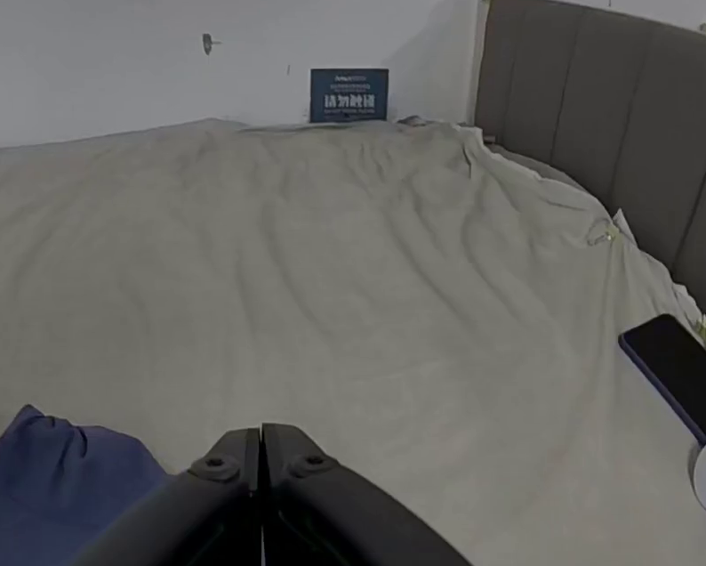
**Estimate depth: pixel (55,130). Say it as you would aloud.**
Nine hundred thirty-four millimetres

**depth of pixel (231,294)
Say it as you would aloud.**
Five hundred eleven millimetres

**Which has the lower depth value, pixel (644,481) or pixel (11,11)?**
Pixel (644,481)

